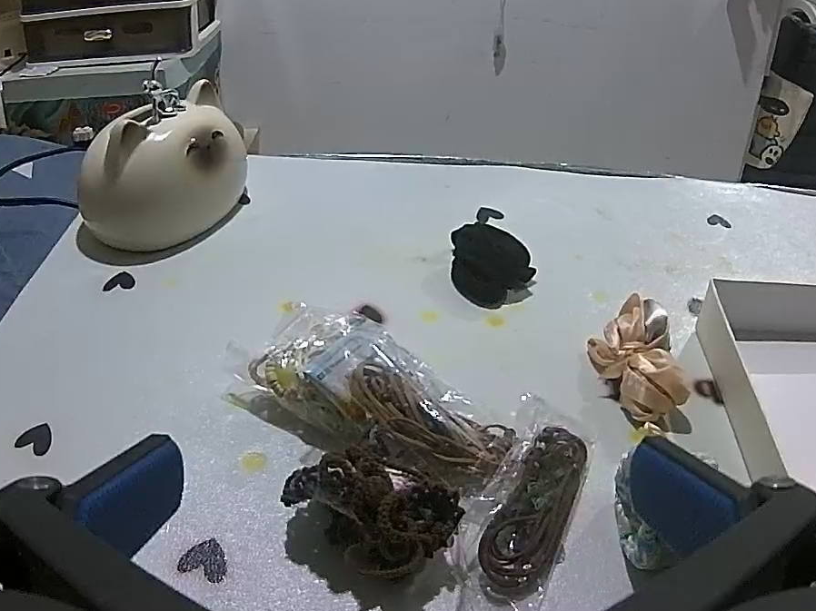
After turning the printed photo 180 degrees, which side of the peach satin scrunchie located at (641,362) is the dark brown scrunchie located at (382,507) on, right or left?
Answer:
Right
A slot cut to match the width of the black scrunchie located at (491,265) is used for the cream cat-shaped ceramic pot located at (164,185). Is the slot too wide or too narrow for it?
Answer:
Too narrow
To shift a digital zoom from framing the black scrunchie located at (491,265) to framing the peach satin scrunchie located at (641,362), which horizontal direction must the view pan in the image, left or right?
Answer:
Right
